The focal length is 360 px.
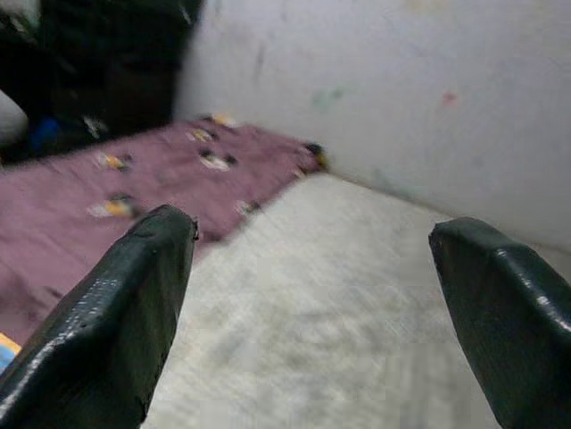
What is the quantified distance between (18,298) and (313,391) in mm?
448

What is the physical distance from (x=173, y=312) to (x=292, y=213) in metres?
0.965

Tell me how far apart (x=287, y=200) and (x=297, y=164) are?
0.836ft

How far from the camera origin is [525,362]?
0.217 ft

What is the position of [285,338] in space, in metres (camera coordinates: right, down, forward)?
(0.002, 0.223, 0.621)

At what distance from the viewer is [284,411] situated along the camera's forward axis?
0.500 m

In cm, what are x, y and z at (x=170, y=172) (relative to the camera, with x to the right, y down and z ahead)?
(-34.0, -10.5, 108.2)

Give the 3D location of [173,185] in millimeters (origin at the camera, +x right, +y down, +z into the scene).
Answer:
(-312, -64, 1016)

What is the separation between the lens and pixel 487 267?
0.251 ft

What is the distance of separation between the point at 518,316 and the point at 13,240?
0.835 meters

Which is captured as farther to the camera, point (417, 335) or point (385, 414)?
point (417, 335)

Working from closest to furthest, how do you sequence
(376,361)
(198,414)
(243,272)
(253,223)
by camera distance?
1. (198,414)
2. (376,361)
3. (243,272)
4. (253,223)

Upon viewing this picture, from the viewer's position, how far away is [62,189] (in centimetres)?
90.3

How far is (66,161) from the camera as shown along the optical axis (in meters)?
1.040

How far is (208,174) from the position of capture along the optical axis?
3.671 feet

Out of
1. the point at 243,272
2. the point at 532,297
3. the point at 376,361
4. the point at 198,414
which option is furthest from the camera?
the point at 243,272

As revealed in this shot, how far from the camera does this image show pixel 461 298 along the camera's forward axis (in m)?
0.088

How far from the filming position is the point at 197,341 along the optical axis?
0.576 metres

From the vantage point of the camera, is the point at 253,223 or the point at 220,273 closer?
the point at 220,273

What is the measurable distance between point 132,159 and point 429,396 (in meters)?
0.997

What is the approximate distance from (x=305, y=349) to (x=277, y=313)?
9.2 cm

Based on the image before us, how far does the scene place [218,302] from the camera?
665mm
